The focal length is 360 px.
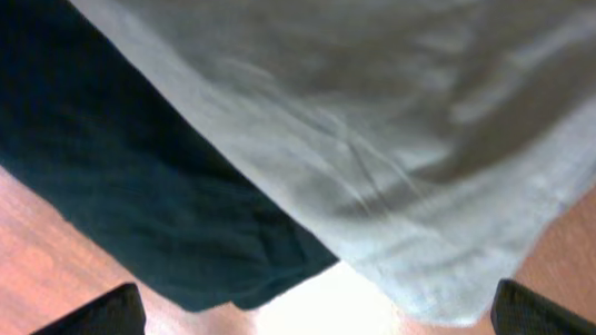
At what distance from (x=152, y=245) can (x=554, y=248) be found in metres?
0.297

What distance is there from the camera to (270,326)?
318 mm

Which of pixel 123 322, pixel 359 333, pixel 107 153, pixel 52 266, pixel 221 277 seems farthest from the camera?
pixel 359 333

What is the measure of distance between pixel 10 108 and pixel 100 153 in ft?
0.143

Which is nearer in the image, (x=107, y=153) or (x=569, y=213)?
(x=107, y=153)

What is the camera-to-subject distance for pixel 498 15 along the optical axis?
0.522 feet

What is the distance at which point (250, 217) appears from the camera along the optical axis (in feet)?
0.663

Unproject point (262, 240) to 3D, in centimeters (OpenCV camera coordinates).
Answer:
(-2.0, 4.2, 20.6)

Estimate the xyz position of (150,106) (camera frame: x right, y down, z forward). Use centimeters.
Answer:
(-7.1, -3.0, 18.0)

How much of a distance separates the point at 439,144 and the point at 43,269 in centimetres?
30.4

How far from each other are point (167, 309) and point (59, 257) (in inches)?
3.59

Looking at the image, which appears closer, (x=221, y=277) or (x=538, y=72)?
(x=538, y=72)

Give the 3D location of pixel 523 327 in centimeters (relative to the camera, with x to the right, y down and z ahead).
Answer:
(5.1, 3.7, 7.8)

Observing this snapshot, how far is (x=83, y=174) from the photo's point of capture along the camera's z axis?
184mm

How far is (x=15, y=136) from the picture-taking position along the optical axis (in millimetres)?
178

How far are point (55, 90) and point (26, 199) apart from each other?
12.8 cm

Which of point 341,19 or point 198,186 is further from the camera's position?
point 198,186

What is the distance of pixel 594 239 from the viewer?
273 millimetres

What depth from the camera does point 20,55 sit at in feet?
0.562

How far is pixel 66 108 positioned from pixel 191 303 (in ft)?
0.400

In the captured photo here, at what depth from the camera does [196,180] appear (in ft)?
0.629

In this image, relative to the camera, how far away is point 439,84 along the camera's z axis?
0.166 metres

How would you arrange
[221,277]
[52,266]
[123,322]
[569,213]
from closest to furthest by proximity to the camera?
1. [123,322]
2. [221,277]
3. [569,213]
4. [52,266]
